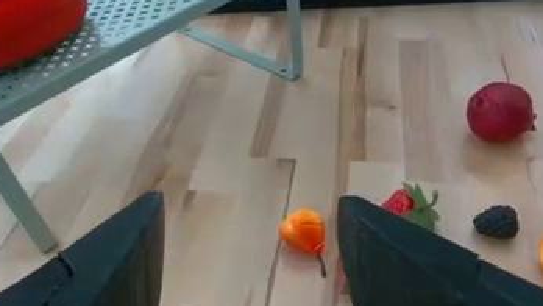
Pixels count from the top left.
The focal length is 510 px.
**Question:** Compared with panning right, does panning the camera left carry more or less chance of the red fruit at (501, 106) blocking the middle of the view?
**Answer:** Less

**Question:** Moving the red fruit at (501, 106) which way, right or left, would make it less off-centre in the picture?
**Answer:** Left

